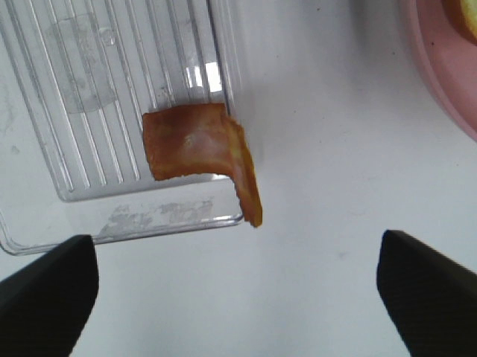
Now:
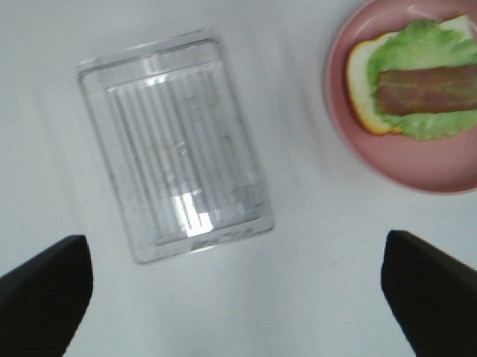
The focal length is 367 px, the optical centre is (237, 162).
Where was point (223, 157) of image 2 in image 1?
[181, 62]
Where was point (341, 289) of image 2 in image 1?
[353, 289]
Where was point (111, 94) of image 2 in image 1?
out of view
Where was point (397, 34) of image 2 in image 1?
out of view
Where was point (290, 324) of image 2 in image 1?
[268, 323]
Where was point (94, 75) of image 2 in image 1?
out of view
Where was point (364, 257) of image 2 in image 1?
hidden
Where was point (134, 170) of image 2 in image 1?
[22, 72]
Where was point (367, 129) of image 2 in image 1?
[468, 32]
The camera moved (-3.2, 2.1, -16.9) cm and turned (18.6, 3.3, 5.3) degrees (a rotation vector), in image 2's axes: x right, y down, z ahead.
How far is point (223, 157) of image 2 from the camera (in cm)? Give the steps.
Same point in image 1: (181, 62)
Lens distortion: small
Corrected for the turn = (181, 62) rotated by (-18.6, -3.3, -5.3) degrees = (158, 189)
Shift in x = 158 - 223 = -65 px
Pixels from centre = 158 - 237 = -79 px
Depth = (focal length * move right - pixels from centre * move ahead) / shift = (367 * (-3.2) - (-79) * (-16.9)) / (-65) = (-1174.4 - 1335.1) / (-65) = -2509.5 / (-65) = 38.6 cm
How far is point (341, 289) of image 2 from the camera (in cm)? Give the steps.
Same point in image 1: (353, 289)
Lens distortion: small
Corrected for the turn = (353, 289) rotated by (-18.6, -3.3, -5.3) degrees = (368, 427)
Shift in y = 427 - 289 = 138 px
Pixels from centre = 427 - 162 = 265 px
Depth = (focal length * move down - pixels from centre * move ahead) / shift = (367 * 2.1 - 265 * (-16.9)) / 138 = (770.7 - (-4478.5)) / 138 = 5249.2 / 138 = 38.0 cm
